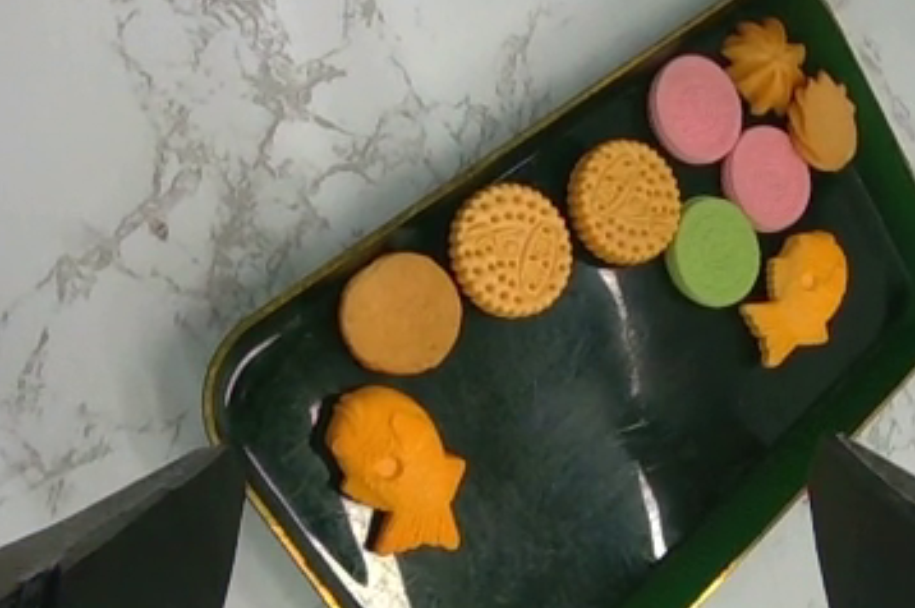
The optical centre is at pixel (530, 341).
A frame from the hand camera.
Using the camera axes x right, y down, z forward, what are the x, y, z coordinates of the cookies in metres?

0.034, -0.049, 0.379

